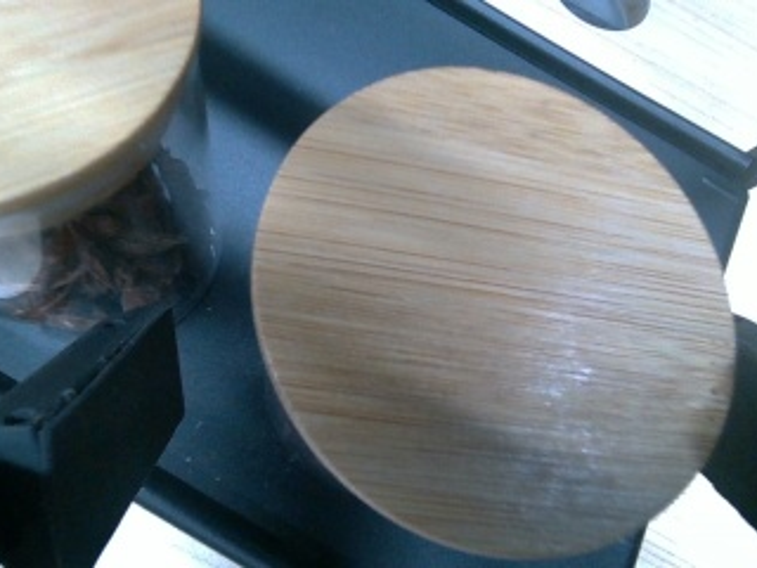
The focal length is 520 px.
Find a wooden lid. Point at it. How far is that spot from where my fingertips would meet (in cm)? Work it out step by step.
Where the fingertips would meet: at (404, 314), depth ~ 11.2 cm
Wooden lid: at (495, 323), depth ~ 6.6 cm
Forward = object depth - fingertip depth = 6.6 - 11.2 = -4.6 cm
Right of the fingertips ~ 0.8 cm
Down from the fingertips ~ -0.2 cm
Total distance = sqrt(forward**2 + right**2 + down**2) = sqrt((-4.6)**2 + 0.8**2 + (-0.2)**2) = 4.7 cm
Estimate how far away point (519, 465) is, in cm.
6.1
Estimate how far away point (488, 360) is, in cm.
6.4
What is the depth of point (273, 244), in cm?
6.3
